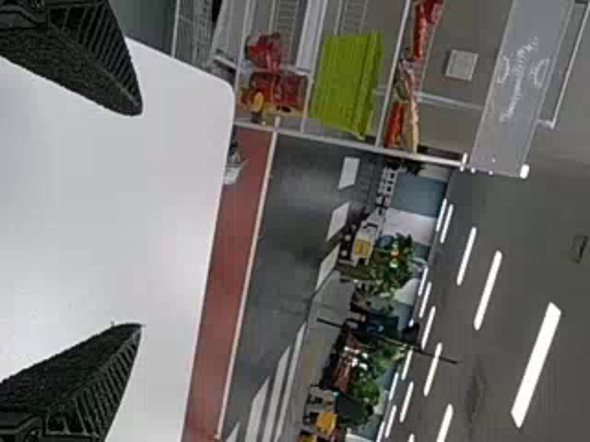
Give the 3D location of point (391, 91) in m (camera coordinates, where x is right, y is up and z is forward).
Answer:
(0.340, 0.457, 1.390)

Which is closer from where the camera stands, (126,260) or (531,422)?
(126,260)

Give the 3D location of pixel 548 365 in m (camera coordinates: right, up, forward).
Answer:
(2.356, -1.346, 3.634)

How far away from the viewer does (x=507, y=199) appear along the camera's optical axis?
253.56 inches

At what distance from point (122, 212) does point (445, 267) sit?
11101mm

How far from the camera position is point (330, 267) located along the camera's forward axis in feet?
26.389

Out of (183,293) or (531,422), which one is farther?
(531,422)

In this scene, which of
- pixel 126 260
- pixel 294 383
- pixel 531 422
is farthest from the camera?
pixel 294 383

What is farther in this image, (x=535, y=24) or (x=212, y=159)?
(x=535, y=24)

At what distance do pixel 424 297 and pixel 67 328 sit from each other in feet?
40.073

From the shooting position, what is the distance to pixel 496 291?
227.43 inches

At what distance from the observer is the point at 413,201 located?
12716mm

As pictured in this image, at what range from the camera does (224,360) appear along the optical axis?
3318mm

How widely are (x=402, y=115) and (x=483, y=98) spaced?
76.8 centimetres

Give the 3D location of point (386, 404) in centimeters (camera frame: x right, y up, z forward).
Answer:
(249.8, -501.8, 1083.5)

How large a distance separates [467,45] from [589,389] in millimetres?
2738

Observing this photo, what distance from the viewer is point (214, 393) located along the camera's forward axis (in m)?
3.330

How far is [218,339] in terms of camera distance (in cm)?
308.9

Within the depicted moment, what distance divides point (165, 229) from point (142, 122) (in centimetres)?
12.6

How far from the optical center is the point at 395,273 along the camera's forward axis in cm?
934.5

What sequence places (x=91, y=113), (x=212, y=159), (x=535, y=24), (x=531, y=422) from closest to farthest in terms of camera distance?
(x=91, y=113) → (x=212, y=159) → (x=535, y=24) → (x=531, y=422)

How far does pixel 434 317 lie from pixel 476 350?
13.943 feet

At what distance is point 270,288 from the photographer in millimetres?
4098
